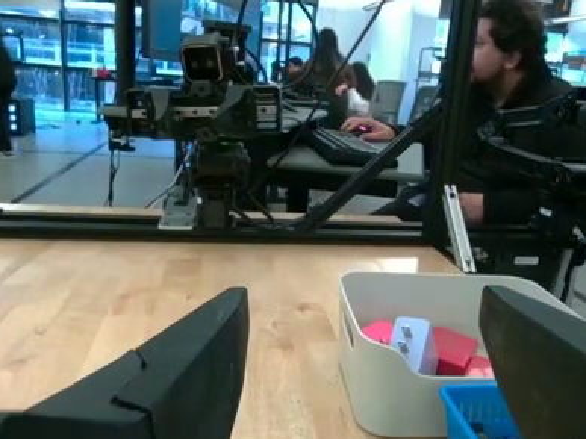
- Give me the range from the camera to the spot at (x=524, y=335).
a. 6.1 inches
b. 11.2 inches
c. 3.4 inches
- c
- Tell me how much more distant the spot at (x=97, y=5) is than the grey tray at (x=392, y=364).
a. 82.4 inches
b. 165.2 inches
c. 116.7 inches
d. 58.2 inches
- b
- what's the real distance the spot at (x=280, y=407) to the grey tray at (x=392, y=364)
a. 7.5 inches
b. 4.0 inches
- b
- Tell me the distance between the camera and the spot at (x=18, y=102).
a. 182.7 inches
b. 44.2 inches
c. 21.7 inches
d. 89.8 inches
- a
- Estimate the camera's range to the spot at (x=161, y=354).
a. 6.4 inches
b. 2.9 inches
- b
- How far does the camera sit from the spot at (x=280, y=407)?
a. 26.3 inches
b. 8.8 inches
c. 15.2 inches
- c
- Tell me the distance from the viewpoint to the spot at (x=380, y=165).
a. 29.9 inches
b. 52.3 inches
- a
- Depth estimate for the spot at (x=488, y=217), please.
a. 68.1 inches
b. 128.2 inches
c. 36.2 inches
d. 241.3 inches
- c
